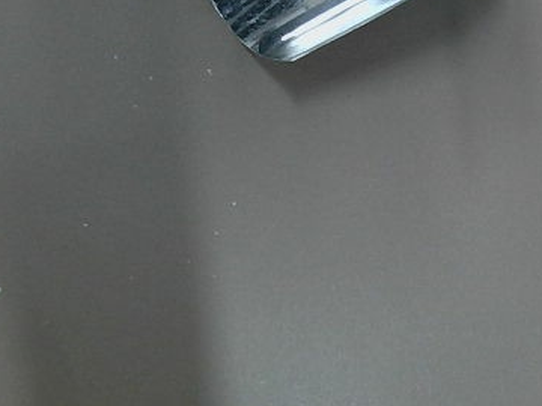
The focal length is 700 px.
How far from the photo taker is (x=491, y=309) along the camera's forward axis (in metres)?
0.326

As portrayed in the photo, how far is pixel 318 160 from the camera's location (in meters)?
0.326

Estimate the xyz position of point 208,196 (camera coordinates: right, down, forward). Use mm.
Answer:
(-29, -3, 332)

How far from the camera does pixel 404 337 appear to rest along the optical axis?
13.02 inches

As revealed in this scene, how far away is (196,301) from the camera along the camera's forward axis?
13.30 inches

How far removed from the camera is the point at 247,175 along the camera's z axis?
0.330m

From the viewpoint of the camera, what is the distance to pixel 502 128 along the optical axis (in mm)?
317

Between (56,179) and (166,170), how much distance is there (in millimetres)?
51

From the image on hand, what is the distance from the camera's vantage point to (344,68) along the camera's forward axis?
0.321 meters

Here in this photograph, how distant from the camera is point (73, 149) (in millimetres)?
336

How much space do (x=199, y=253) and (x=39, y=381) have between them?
0.098 meters

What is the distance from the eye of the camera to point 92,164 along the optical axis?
336mm

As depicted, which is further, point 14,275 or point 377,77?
point 14,275

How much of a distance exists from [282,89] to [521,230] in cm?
13.2

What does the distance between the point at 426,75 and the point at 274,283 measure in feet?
0.399

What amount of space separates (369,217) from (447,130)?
2.18 inches

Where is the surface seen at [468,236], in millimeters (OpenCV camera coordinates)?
(94, 16, 324)

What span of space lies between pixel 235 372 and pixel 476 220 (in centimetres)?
13.6

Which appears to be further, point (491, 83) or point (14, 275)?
point (14, 275)

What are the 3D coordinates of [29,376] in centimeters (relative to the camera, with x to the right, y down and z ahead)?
(-11.4, 8.2, 34.8)
